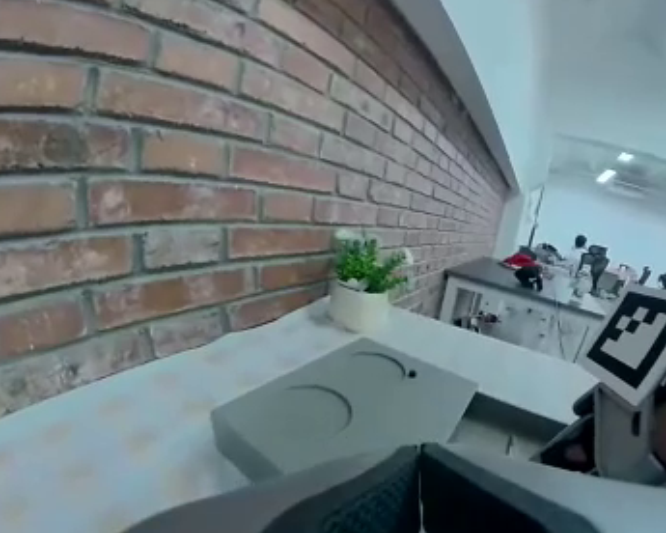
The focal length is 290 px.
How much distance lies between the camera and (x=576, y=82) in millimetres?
1955

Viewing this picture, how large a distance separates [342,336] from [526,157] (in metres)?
2.215

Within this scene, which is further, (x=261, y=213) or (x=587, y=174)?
(x=587, y=174)

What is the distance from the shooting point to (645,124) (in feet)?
5.337

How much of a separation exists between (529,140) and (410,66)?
177.6cm

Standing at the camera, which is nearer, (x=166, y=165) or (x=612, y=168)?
(x=166, y=165)

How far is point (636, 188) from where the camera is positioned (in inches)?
104.59

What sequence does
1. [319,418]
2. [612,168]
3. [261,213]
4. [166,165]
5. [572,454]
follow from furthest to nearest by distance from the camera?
[612,168] > [261,213] > [166,165] > [319,418] > [572,454]

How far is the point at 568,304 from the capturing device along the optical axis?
0.998 meters

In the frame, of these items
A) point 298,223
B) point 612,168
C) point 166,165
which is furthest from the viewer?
point 612,168

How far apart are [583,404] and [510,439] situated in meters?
0.214

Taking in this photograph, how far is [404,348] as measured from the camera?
1.639ft

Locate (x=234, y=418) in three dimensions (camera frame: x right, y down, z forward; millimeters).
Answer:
(-93, 131, 244)

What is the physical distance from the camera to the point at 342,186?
628 millimetres

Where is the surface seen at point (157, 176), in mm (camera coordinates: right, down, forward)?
(-215, -110, 347)

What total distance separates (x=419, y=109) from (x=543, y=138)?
2.508 metres

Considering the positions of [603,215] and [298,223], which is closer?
[298,223]

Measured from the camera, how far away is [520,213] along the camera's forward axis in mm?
2573

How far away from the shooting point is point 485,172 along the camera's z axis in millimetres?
1651

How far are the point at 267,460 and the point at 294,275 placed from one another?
39.2 cm

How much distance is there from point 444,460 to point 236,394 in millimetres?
322

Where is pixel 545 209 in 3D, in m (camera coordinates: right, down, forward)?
(3.037, -0.947, 3.548)

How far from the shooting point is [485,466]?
71 millimetres
